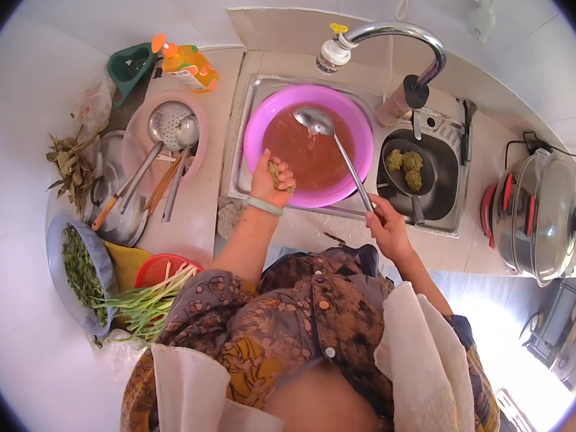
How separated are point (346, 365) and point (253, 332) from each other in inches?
4.10

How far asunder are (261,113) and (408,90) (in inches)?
15.46

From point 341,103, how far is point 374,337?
1.874ft

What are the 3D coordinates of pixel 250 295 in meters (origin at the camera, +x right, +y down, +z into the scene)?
(-0.059, 0.125, 0.330)

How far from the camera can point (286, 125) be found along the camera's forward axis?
2.030 feet

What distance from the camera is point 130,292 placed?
0.533 m

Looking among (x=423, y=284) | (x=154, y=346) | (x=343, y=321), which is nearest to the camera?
(x=154, y=346)

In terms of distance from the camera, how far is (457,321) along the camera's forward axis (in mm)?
257

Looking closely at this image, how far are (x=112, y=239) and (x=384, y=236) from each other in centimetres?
82.1

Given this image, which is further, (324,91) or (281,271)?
(324,91)

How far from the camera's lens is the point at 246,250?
371mm

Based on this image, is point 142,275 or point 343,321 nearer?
point 343,321

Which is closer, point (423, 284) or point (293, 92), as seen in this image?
point (423, 284)

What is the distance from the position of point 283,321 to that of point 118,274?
0.749 metres

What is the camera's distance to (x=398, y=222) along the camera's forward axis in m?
0.366

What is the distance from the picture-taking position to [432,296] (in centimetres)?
32.4

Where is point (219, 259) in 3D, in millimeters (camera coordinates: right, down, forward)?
(-119, 76, 366)

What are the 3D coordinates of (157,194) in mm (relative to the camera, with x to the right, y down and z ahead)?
(-326, -51, 484)

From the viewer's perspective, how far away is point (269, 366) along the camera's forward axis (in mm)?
179

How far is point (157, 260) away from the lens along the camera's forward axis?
1.968ft

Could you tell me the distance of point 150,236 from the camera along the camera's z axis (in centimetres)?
61.7

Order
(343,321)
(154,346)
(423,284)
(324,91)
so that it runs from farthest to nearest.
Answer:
(324,91) > (423,284) > (343,321) > (154,346)

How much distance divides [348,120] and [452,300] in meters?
1.389
